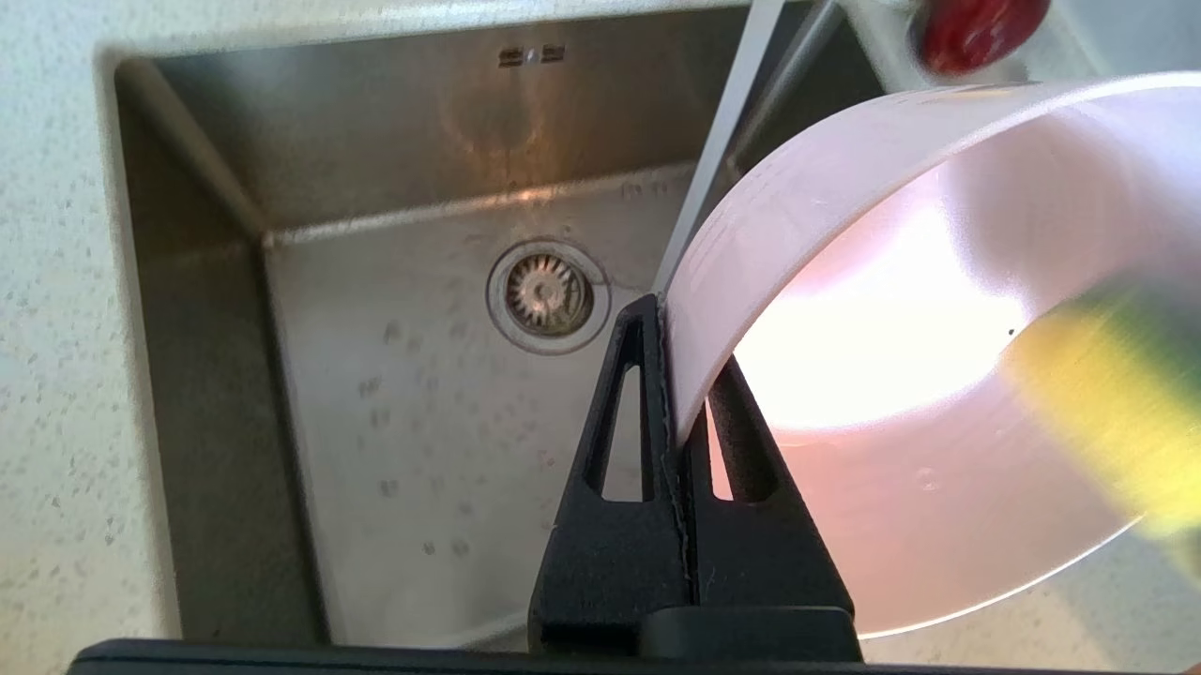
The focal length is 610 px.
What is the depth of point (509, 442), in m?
0.53
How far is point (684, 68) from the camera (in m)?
0.50
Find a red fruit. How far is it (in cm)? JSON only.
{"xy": [978, 40], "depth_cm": 44.3}
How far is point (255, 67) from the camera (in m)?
0.38
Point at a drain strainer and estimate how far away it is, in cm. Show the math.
Location: (548, 289)
Edges: (487, 297), (609, 297)
Span in pixels = 609 - 487 = 122 px
Physical span ≈ 11.5 cm
Distance from the camera = focal length × physical span / span in pixels = 610 × 11.5 / 122 = 57.5 cm
